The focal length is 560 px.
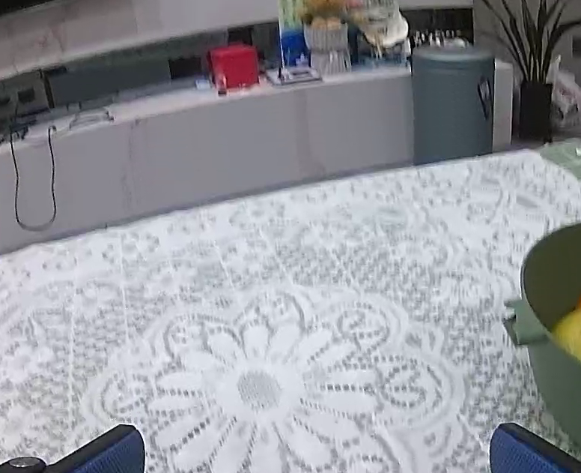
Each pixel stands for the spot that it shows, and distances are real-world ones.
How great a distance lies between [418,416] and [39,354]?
0.299 meters

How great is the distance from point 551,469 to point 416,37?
2.004 m

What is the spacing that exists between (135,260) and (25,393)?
0.193 meters

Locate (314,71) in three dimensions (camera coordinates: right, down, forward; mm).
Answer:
(73, -541, 1780)

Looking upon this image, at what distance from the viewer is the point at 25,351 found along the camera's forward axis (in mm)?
420

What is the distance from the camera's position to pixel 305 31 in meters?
1.766

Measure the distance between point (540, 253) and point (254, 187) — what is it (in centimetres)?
144.1

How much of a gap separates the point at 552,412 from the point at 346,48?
1669 mm

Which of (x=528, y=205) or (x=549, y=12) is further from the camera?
(x=549, y=12)

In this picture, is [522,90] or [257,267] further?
[522,90]

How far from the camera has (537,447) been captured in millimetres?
112

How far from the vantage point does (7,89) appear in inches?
63.65

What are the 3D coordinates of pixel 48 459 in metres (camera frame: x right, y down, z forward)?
(-0.156, 0.136, 0.310)

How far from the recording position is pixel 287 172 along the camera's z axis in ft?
5.688

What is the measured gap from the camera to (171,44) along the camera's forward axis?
5.793ft

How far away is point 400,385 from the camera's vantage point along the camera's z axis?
13.55 inches

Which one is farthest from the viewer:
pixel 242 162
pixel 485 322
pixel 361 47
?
pixel 361 47

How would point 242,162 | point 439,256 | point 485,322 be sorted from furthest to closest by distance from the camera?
point 242,162, point 439,256, point 485,322

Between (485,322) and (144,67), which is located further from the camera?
(144,67)

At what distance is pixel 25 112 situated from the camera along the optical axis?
1659mm

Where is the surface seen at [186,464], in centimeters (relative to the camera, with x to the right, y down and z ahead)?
(-6.2, 13.1, 30.3)

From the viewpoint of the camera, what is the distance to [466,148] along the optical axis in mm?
1606

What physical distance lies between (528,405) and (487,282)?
0.471 feet
